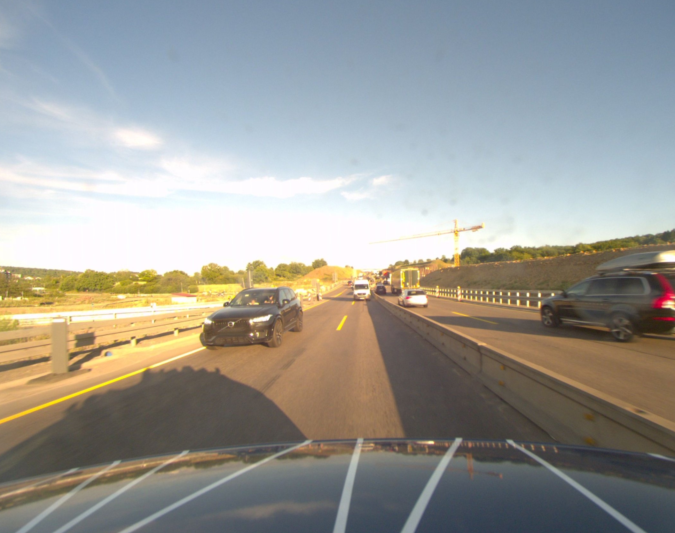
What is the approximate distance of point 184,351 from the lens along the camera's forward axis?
29.6 ft

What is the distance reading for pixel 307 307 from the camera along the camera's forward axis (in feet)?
87.4

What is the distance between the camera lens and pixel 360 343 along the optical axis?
880 cm

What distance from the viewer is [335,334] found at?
10.8 metres

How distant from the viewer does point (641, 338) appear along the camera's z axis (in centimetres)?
599

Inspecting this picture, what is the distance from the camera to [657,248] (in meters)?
19.9

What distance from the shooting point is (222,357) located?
7878 millimetres

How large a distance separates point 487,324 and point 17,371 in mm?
14654

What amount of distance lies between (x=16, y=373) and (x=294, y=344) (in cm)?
628

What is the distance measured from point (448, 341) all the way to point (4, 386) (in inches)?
349

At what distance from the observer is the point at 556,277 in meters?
27.2

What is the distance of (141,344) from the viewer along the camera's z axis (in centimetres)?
1037

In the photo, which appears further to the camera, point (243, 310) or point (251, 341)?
point (243, 310)

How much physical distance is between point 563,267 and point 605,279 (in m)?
7.26

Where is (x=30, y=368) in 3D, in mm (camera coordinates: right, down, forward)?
(-7328, 2490, 7436)

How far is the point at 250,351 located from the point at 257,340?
1.09 meters

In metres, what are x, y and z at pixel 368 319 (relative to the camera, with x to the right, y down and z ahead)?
(1.73, 2.89, 15.61)

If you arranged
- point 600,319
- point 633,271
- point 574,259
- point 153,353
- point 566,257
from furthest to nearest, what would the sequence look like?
point 566,257 → point 574,259 → point 633,271 → point 153,353 → point 600,319

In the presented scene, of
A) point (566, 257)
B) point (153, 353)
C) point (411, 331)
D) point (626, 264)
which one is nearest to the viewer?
point (153, 353)

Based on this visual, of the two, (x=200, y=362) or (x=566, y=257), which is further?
(x=566, y=257)

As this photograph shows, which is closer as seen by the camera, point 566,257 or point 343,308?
point 343,308

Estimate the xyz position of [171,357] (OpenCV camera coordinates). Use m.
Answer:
(-4.51, 2.52, 8.20)

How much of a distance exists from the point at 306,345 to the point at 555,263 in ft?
107
